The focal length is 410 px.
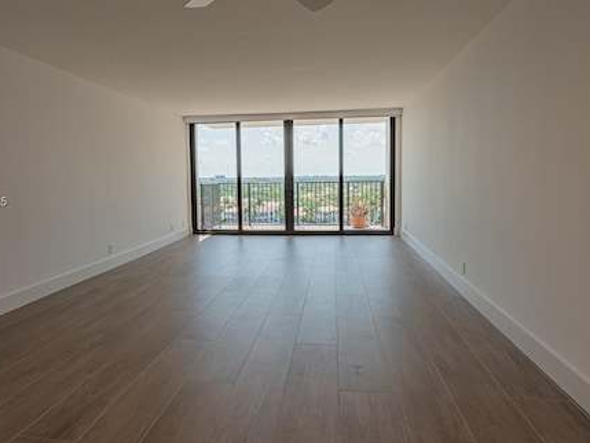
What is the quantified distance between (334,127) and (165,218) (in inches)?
133

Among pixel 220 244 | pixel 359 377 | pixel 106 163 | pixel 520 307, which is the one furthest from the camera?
pixel 220 244

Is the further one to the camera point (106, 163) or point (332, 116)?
point (332, 116)

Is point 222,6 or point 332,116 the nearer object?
point 222,6

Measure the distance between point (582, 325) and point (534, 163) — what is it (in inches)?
36.9

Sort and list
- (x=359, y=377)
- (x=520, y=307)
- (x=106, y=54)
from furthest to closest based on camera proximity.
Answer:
1. (x=106, y=54)
2. (x=520, y=307)
3. (x=359, y=377)

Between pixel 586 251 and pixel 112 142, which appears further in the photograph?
pixel 112 142

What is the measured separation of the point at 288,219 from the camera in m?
7.63

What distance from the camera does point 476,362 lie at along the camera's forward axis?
2.52 meters

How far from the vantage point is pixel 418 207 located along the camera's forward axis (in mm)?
5917

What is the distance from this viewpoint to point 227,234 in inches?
299

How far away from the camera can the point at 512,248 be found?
111 inches

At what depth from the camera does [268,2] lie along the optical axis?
2.48 metres

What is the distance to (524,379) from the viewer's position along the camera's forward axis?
7.64 feet

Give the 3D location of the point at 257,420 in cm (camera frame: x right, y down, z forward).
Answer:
(-18, 91, 191)

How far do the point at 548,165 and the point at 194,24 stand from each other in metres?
2.42

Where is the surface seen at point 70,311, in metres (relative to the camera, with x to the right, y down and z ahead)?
(-1.91, 0.76, 3.36)

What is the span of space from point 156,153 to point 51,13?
3745mm

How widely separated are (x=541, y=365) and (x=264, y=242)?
473 cm

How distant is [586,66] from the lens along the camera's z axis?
196cm

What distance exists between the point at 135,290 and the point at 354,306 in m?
2.13

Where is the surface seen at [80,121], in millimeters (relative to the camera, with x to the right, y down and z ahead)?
(-2371, -1101, 4283)

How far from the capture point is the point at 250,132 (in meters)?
7.51
